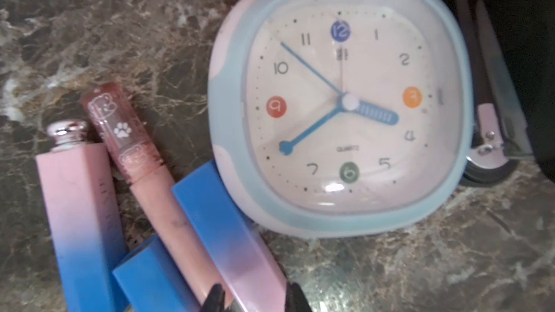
Panning a tight window horizontally from the pale pink tube toward the clock: is that a pan to the left or right? Right
After a pan to centre the pale pink tube that goes twice as far as needed, on which side of centre does the pale pink tube end up, right or left? Right
